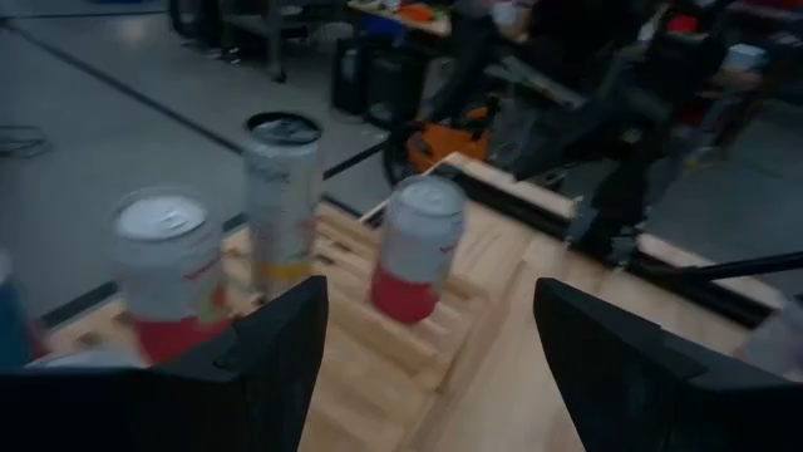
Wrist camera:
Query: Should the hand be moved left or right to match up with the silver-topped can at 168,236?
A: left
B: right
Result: A
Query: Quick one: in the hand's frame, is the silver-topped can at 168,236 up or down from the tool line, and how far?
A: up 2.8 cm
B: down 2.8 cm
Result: B
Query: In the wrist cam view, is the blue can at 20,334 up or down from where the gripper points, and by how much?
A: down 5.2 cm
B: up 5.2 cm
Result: A
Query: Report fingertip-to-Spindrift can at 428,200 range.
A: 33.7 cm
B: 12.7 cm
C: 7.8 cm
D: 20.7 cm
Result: D
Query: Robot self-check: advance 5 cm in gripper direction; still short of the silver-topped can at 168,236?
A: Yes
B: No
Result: A
